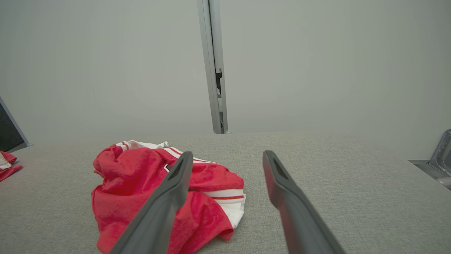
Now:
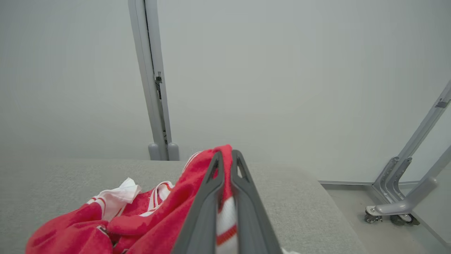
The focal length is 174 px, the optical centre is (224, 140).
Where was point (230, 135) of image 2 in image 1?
[279, 119]
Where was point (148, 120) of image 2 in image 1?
[209, 111]
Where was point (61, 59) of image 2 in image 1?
[146, 67]
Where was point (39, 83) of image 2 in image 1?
[129, 87]
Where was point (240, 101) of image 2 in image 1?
[288, 86]
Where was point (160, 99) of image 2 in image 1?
[219, 92]
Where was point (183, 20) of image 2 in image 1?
[239, 24]
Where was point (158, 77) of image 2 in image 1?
[219, 73]
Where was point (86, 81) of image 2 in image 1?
[163, 82]
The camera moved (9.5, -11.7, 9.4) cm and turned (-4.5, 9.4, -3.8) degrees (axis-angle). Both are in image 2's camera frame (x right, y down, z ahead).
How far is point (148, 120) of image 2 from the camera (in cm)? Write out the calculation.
Same point in image 1: (209, 111)
Lens distortion: small
With the camera's turn undone = (209, 111) rotated by (4.5, -9.4, 3.8) degrees = (182, 94)
Shift in x = 182 - 148 = 34 px
Pixels from centre = 182 - 224 = -42 px
Depth = (focal length · move right - pixels from centre · move ahead) / shift = (174 · 9.5 - (-42) · 9.4) / 34 = (1653 - (-394.8)) / 34 = 2047.8 / 34 = 60.2 cm
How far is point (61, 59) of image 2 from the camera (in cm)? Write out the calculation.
Same point in image 1: (146, 67)
Lens distortion: too large to triangulate
Depth ≈ 48.7 cm
